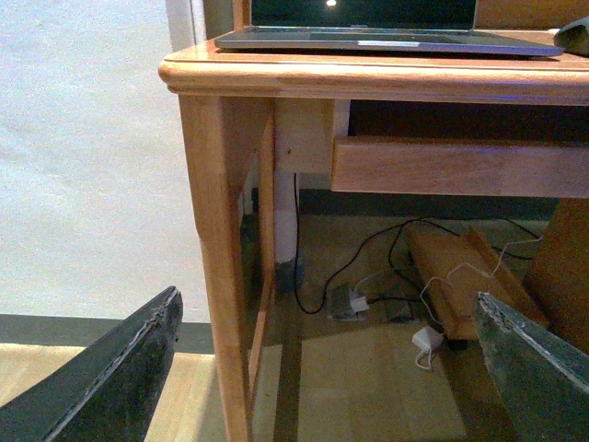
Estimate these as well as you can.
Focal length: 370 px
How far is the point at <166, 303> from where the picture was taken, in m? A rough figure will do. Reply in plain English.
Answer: The point at <166, 303> is at a depth of 0.09 metres.
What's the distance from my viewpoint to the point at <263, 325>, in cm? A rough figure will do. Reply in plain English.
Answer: From the lens, the point at <263, 325> is about 89 centimetres away.
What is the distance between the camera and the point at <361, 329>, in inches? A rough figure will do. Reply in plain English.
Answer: From the lens, the point at <361, 329> is about 41 inches away.
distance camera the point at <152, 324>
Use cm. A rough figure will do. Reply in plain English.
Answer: Looking through the camera, the point at <152, 324> is about 8 centimetres away.
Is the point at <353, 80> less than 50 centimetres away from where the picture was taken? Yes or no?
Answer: yes
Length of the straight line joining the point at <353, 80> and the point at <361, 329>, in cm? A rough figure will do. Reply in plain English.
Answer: The real-world distance between the point at <353, 80> and the point at <361, 329> is approximately 87 centimetres.
